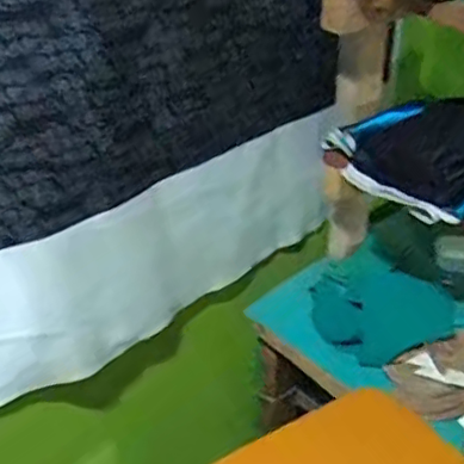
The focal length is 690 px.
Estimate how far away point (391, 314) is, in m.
1.021
